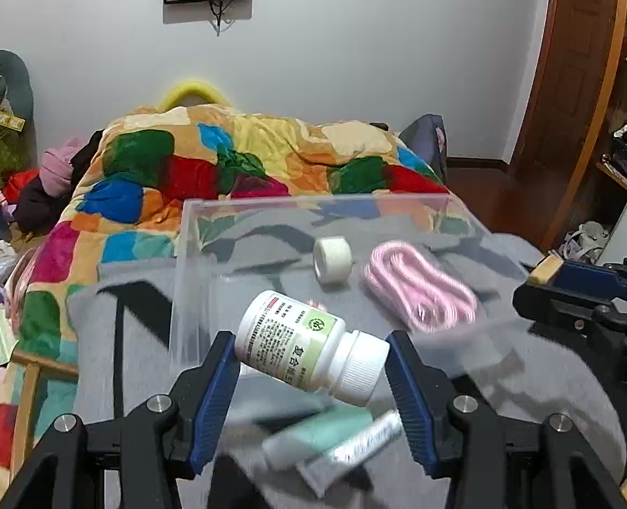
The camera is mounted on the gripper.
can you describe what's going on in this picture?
a gripper with black and blue jaws is holding a white bottle with a printed label above a clear plastic bin. the bin has a few small items in it, and it sits on grey and black patterned fabric. behind it are a colourful patchwork quilt, a pale wall and a brown wooden door.
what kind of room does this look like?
it looks like a bedroom, with a bed and a plain pale wall behind it.
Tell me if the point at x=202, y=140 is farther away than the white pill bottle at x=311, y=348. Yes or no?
yes
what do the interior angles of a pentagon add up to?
the interior angles of a pentagon add up to 540 degrees.
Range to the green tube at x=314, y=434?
7.2 inches
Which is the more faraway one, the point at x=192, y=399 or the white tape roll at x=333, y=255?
the white tape roll at x=333, y=255
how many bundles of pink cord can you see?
there is one bundle of pink cord.
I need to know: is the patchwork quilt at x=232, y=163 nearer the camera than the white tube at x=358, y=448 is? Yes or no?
no
